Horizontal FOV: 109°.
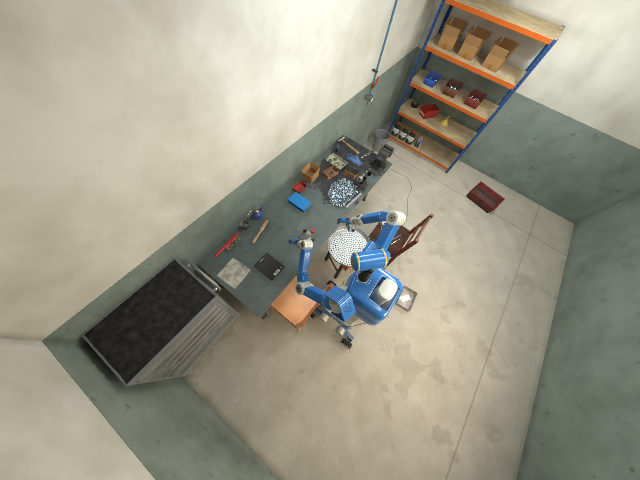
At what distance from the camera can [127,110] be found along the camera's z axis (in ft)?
3.175

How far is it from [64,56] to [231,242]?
1.404 m

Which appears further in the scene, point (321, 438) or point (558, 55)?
point (558, 55)

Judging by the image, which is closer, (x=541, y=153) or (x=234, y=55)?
(x=234, y=55)

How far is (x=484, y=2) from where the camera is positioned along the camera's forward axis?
8.112 feet

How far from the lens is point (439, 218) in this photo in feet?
11.030

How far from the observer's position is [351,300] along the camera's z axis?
1431 millimetres

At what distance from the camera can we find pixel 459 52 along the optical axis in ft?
9.000

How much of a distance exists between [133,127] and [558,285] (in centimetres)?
461.0

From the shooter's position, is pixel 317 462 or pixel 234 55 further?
pixel 317 462

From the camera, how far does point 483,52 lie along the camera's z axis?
2.880 meters

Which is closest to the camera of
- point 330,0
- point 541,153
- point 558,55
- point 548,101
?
point 330,0

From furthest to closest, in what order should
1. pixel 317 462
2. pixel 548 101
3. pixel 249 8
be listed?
pixel 548 101 > pixel 317 462 > pixel 249 8

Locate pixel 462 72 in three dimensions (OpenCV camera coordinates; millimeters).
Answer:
(1939, -2279, 3135)

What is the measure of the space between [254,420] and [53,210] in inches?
85.63

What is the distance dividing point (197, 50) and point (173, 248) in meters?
1.225

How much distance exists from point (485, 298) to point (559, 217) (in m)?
2.128

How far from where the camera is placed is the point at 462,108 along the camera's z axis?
303.7cm

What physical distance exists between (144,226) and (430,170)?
12.778 feet

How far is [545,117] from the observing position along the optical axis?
2.943 m

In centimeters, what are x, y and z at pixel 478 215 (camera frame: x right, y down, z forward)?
(237.9, -36.8, 345.9)

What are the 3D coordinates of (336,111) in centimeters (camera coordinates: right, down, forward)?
(17.5, -136.7, 245.1)

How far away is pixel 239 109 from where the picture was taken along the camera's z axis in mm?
1426
